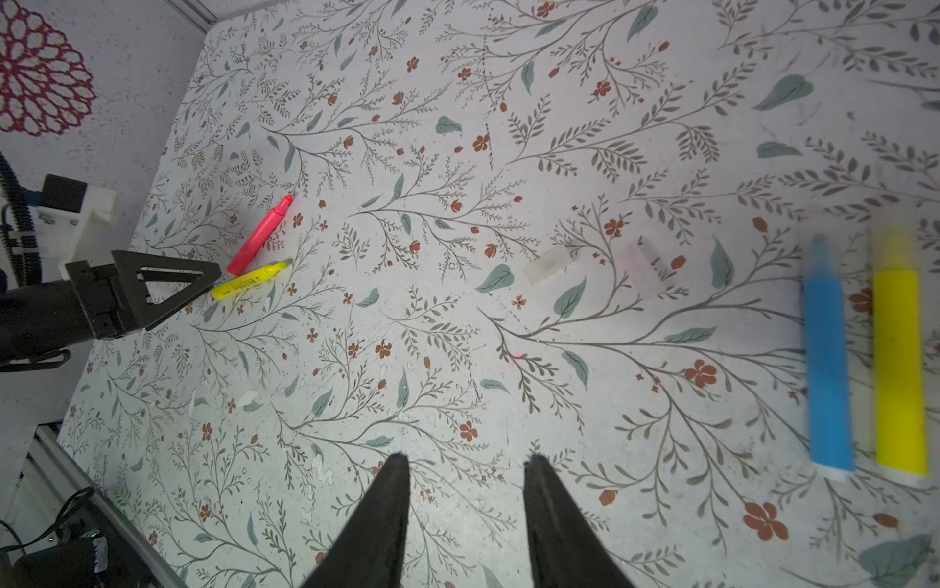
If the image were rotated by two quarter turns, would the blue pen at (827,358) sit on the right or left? left
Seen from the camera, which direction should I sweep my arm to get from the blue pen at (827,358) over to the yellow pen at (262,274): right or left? left
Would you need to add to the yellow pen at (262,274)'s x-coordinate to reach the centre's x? yes
